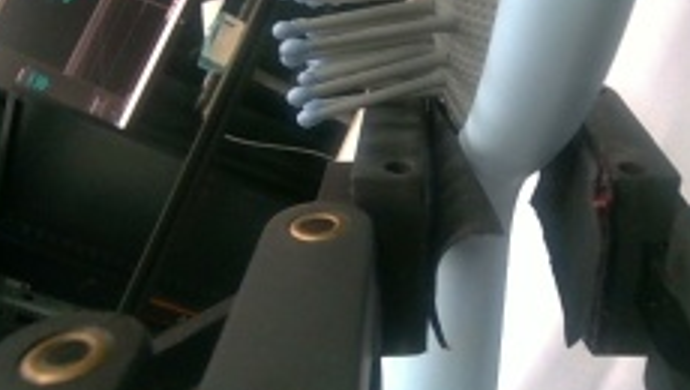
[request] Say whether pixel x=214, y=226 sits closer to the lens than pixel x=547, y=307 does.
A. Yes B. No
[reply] B.
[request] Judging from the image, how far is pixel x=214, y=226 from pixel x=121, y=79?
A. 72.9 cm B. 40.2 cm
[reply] B.
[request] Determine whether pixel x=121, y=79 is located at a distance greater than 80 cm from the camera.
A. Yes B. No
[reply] A.
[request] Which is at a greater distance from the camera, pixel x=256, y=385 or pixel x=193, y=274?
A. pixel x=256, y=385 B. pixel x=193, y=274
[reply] B.
